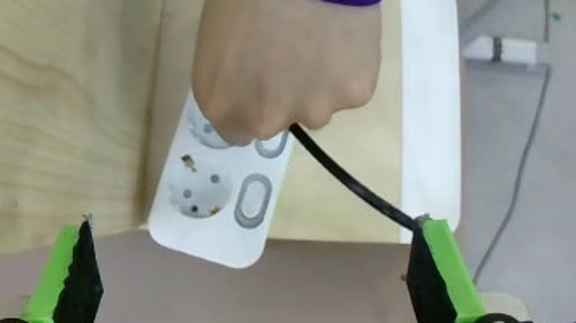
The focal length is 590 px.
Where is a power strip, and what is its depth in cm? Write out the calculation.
Pixel: (225, 196)
Edges: (165, 166), (276, 201)
Span in the image = √((276 − 165)² + (201 − 166)²) = 116 px
Physical span ≈ 6.7 cm
Depth = focal length × physical span / span in the image = 590 × 6.7 / 116 = 34.1 cm
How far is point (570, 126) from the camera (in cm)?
128.0
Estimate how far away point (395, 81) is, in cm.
38.3
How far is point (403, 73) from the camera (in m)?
0.38
